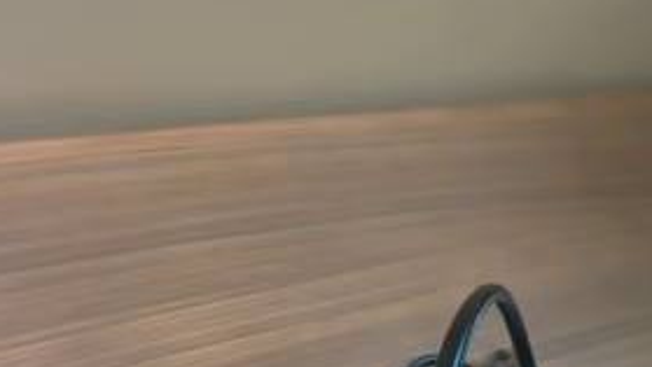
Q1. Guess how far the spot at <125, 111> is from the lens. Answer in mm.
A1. About 516 mm

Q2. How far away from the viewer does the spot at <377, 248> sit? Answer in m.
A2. About 0.497 m

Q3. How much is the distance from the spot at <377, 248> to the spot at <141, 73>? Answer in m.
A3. About 0.185 m

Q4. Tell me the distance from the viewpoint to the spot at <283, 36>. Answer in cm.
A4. About 52.1 cm

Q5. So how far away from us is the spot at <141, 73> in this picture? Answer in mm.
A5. About 501 mm

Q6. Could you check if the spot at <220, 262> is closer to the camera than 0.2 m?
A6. No

